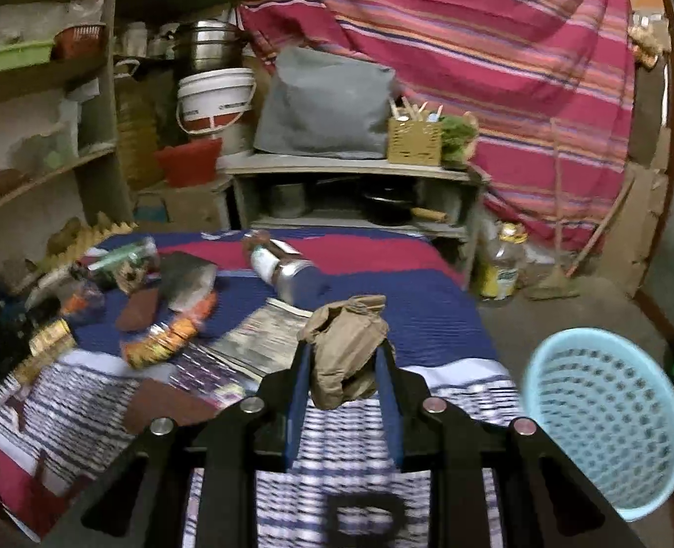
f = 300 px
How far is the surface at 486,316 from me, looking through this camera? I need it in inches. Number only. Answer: 42.3
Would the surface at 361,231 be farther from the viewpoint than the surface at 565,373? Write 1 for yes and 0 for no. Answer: 1
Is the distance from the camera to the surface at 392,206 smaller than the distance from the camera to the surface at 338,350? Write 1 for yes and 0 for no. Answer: 0
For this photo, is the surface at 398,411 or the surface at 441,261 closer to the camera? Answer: surface at 398,411
